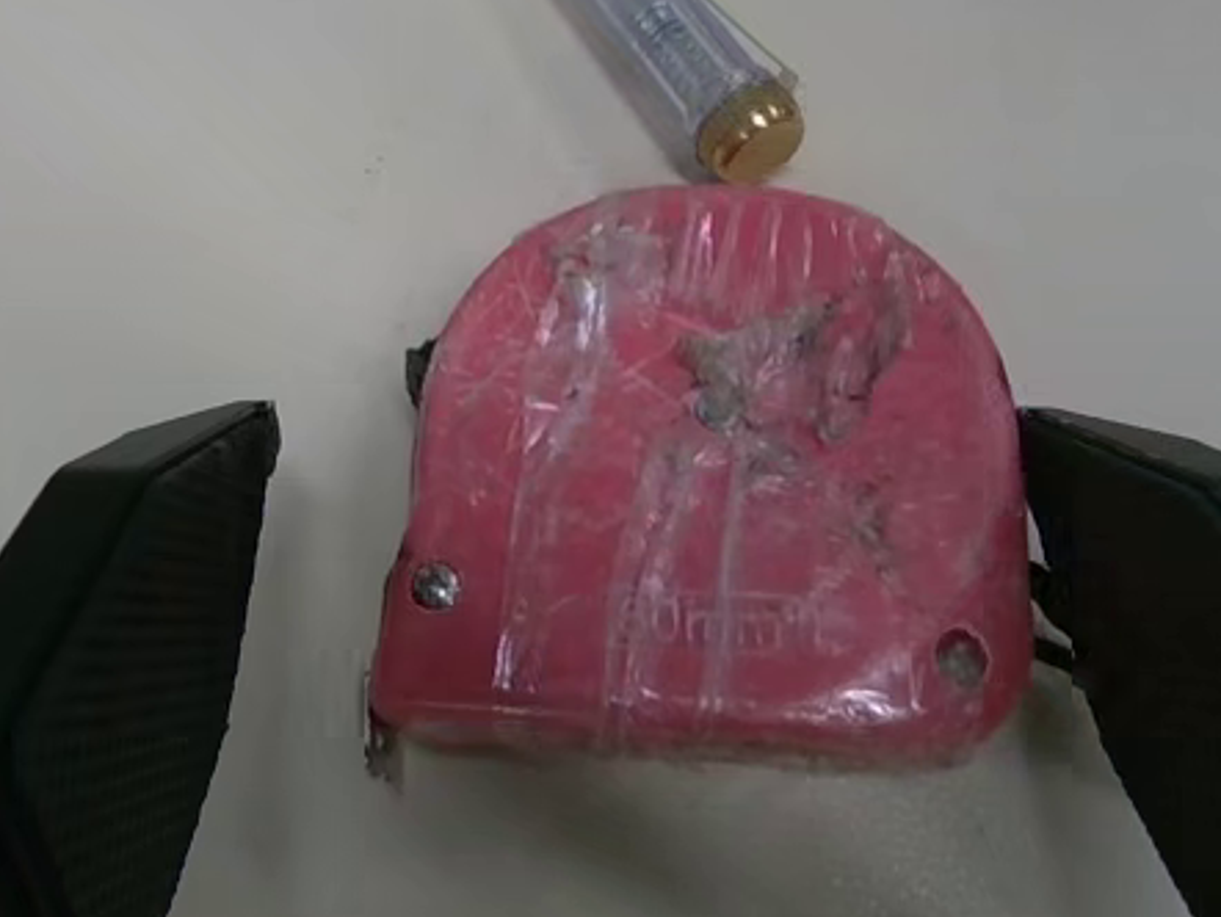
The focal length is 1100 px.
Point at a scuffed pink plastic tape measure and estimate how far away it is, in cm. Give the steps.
Location: (708, 479)
Opposite edges: (416, 456), (1023, 488)
Size in pixels = sqrt((1023 - 416)^2 + (488 - 456)^2) = 608 px
Physical size: about 5.1 cm
Depth = focal length * physical size / size in pixels = 1100 * 5.1 / 608 = 9.2 cm
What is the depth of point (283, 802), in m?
0.097
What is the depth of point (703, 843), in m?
0.094
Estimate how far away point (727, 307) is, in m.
0.100
